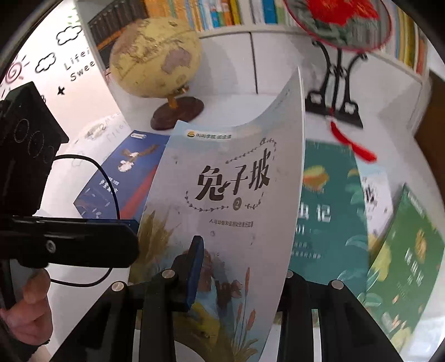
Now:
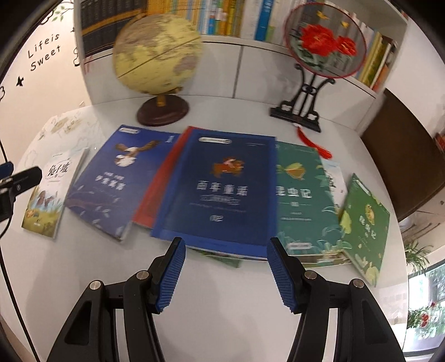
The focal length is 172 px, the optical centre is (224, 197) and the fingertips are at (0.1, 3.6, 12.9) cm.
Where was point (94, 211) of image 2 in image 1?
[91, 212]
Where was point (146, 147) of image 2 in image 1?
[145, 152]
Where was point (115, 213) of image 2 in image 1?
[103, 216]
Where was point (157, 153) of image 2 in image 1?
[154, 158]
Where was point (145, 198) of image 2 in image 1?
[128, 205]
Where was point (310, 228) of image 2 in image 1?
[322, 271]
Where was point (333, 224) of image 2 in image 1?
[358, 267]
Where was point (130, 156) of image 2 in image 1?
[131, 161]
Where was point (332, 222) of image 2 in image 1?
[359, 263]
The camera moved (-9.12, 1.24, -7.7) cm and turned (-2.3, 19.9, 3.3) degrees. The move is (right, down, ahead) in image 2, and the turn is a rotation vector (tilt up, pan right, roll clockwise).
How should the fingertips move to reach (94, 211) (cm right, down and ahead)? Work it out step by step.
In image 1: (91, 212)
Lens distortion: too large to triangulate
Depth by eye ≈ 22.1 cm
Right of the camera ≈ -21.3 cm
Down from the camera ≈ 2.2 cm
Offset = (right, down, depth) - fingertips = (-21.3, 2.2, 22.1) - (0.1, 3.6, 12.9) = (-21.4, -1.4, 9.2) cm
Is that point where the fingertips would close? no
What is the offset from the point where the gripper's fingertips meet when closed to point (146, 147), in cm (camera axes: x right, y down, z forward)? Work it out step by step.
In image 1: (145, 152)
Lens distortion: noticeable, but triangulation still works here
Corrected for the turn = (145, 152) rotated by (2.3, -19.9, -3.3) degrees = (49, 139)
Parallax in x = 49 - 146 = -97 px
Pixels from centre = 49 - 224 = -175 px
Depth = (focal length · move right - pixels from centre · move ahead) / parallax = (172 · (-9.12) - (-175) · (-7.7)) / (-97) = (-1568.64 - 1347.5) / (-97) = -2916.14 / (-97) = 30.1 cm
Right of the camera ≈ -15.3 cm
Down from the camera ≈ -9.8 cm
Offset = (right, down, depth) - fingertips = (-15.3, -9.8, 30.1) - (0.1, 3.6, 12.9) = (-15.4, -13.4, 17.2) cm
Is that point where the fingertips would close? no
